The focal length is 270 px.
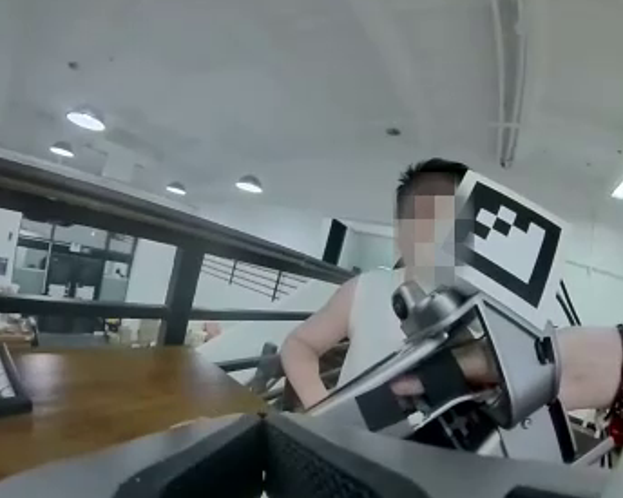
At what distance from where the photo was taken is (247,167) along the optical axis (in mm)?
5186

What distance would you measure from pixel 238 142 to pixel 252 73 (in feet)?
5.022

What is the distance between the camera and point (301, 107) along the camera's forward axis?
363.3 cm

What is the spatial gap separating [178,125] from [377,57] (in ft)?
10.268

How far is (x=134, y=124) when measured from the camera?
3.844 m

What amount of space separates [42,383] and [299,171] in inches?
208.37

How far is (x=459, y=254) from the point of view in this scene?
0.120 metres

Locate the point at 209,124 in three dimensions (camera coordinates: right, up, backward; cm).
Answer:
(-155.1, 202.4, -399.3)

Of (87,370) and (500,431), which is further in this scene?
(87,370)

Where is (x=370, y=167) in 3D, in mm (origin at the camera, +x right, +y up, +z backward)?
(1058, 1449, -4880)

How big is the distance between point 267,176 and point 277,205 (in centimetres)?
105.6

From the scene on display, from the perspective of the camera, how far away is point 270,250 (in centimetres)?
83.0

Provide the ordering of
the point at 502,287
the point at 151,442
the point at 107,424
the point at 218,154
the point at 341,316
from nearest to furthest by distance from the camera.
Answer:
1. the point at 151,442
2. the point at 502,287
3. the point at 107,424
4. the point at 341,316
5. the point at 218,154

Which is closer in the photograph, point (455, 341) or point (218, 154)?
point (455, 341)

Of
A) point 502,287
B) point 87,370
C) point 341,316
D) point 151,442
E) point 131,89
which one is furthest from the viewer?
point 131,89

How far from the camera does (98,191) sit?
0.399 metres

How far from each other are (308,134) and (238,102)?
118.4 centimetres

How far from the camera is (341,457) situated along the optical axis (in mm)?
64

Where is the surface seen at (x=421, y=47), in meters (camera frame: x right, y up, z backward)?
(1.198, 2.101, -2.557)

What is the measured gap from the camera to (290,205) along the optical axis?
6.300 m

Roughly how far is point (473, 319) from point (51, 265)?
6500 millimetres

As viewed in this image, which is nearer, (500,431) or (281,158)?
(500,431)

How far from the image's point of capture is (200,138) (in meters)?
4.347
